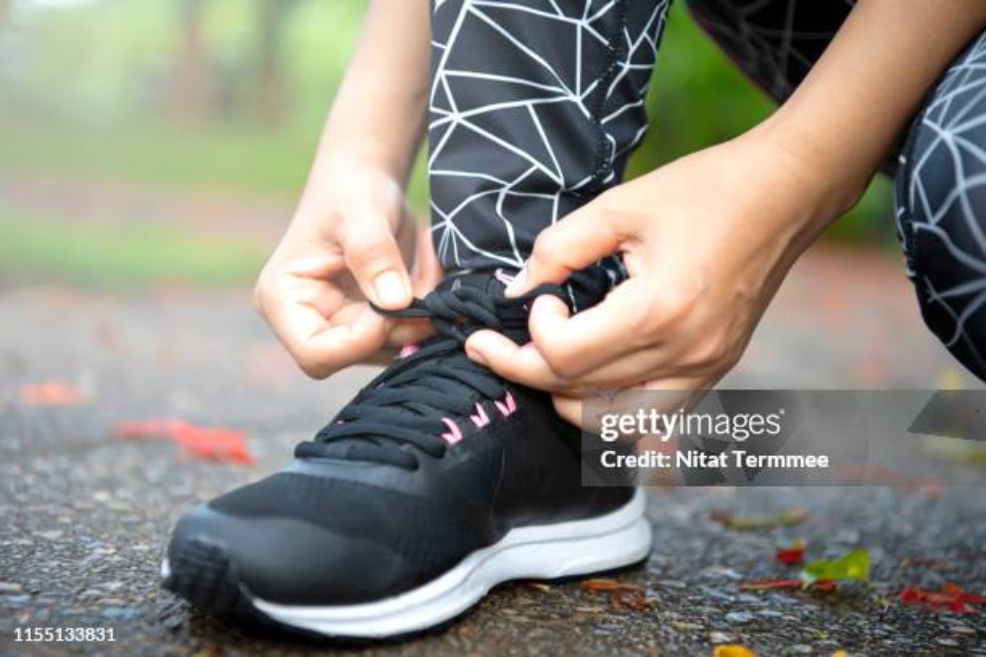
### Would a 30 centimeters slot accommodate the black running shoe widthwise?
Yes.

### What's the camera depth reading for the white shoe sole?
76.1 centimeters or so.

